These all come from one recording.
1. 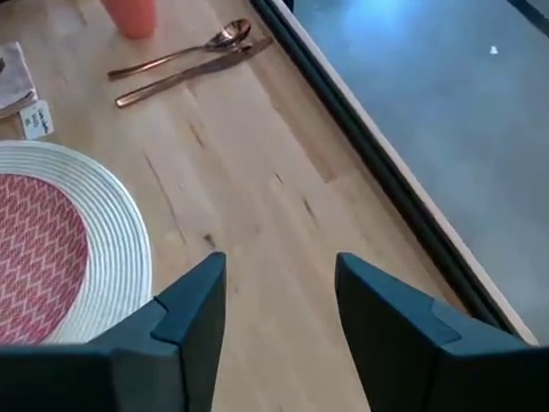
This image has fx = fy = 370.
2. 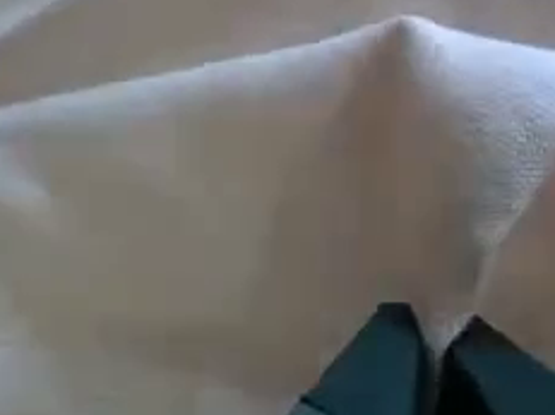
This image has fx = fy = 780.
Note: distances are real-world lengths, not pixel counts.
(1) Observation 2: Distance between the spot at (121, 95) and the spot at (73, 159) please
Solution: 0.6 inches.
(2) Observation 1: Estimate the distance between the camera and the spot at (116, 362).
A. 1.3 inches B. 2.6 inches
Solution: A.
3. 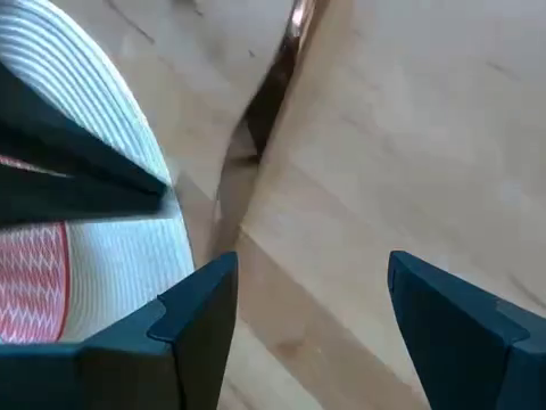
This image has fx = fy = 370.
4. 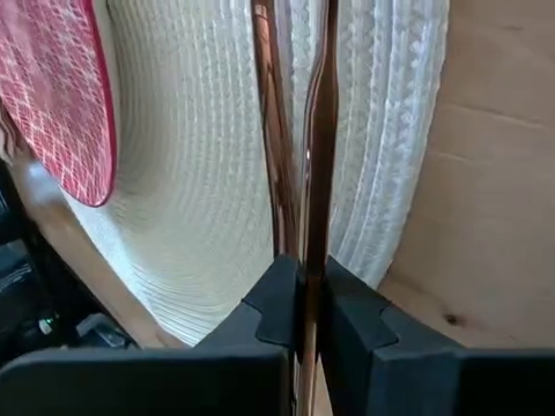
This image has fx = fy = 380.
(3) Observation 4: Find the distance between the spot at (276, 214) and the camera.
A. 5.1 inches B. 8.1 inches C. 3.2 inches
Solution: A.
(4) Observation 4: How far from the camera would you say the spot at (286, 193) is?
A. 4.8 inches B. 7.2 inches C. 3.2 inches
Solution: A.
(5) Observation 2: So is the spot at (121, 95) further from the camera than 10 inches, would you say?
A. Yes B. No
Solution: B.
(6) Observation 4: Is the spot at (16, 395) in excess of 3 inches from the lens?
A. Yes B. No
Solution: B.
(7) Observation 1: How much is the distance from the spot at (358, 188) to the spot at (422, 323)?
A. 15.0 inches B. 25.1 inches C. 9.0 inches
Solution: A.
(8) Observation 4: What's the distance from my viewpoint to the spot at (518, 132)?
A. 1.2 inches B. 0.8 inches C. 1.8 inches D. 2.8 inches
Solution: D.
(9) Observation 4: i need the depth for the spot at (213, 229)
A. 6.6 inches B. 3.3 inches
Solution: A.
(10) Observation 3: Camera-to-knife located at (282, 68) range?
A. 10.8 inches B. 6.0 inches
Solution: B.
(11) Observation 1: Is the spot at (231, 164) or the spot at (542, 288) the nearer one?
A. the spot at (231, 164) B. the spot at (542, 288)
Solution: A.
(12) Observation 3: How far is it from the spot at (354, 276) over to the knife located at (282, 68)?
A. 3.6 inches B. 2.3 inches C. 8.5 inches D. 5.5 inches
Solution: A.
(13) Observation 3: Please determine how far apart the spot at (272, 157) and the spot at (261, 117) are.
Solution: 0.7 inches.
